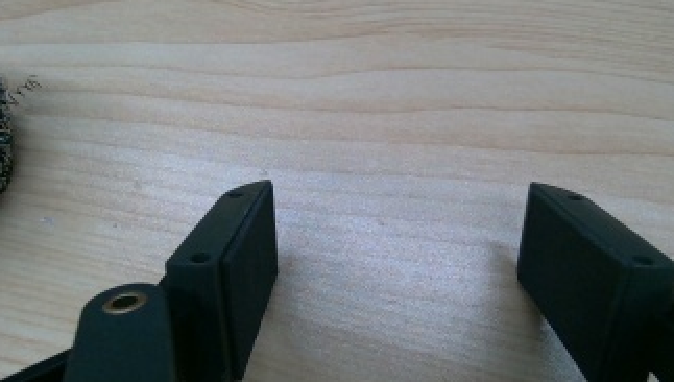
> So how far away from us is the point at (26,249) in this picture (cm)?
11.6 centimeters
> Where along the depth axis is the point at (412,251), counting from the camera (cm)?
11.2 centimeters
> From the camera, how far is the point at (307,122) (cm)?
13.3 centimeters
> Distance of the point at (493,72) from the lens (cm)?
14.1 centimeters
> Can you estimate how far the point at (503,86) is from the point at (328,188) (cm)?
6.5 centimeters
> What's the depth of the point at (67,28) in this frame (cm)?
15.5 centimeters
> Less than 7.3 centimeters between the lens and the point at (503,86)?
no
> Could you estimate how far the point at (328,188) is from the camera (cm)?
12.1 centimeters
